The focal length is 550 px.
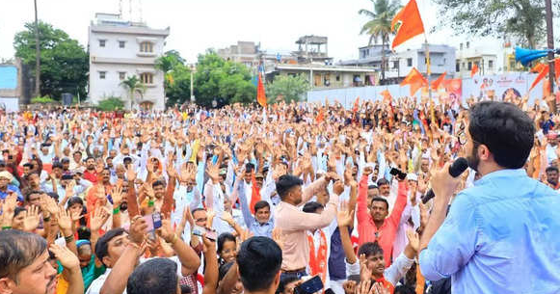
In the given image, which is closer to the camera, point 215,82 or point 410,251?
point 410,251

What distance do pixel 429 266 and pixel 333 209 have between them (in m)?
2.27

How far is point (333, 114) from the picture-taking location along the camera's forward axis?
1965 centimetres

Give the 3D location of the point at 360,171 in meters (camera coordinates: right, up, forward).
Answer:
(1.28, -0.39, 8.79)

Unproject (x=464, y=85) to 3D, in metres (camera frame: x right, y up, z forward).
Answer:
(6.24, 2.09, 18.63)

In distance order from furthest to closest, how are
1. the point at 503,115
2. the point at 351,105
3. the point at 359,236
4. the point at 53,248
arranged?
the point at 351,105 > the point at 359,236 > the point at 53,248 > the point at 503,115

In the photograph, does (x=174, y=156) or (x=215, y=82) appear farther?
(x=215, y=82)

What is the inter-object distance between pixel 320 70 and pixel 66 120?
3541cm

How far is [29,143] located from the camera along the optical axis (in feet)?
38.6

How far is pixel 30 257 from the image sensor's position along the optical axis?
2133mm

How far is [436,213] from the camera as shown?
6.86 feet

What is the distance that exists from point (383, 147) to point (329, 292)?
621cm

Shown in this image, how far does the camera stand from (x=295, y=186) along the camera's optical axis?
4317 mm

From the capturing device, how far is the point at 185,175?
5.92m

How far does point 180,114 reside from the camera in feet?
78.1

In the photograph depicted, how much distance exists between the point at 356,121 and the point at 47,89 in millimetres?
33835

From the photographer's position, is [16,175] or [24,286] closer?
[24,286]

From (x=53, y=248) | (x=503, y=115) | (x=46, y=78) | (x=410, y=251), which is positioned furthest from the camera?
(x=46, y=78)

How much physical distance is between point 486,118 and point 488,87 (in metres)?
16.8

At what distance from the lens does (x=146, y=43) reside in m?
44.8

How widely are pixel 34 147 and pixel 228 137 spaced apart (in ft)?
17.7

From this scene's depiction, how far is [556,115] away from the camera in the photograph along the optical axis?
11.1 meters

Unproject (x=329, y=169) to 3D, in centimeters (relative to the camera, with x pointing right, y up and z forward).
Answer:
(63, -28, 697)
